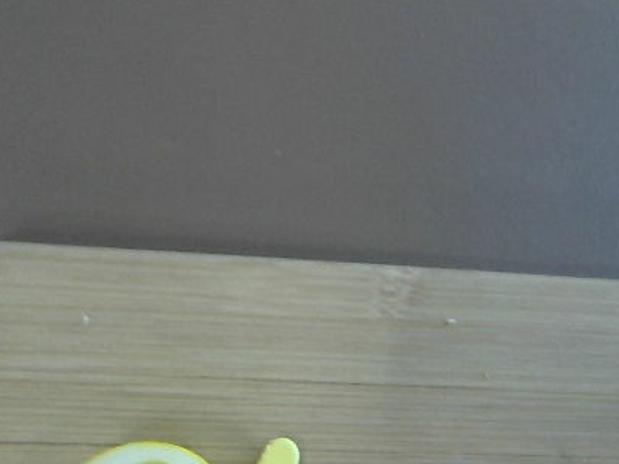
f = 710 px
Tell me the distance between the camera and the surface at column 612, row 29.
It's about 292 millimeters away.
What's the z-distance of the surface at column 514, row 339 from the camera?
Around 262 millimeters.
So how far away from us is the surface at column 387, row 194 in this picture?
270 millimeters or so.
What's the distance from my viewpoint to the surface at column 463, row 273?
That's 260 millimeters.
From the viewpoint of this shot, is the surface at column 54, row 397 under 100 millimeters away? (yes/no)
No
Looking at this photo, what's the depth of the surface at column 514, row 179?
Roughly 279 millimeters from the viewpoint.
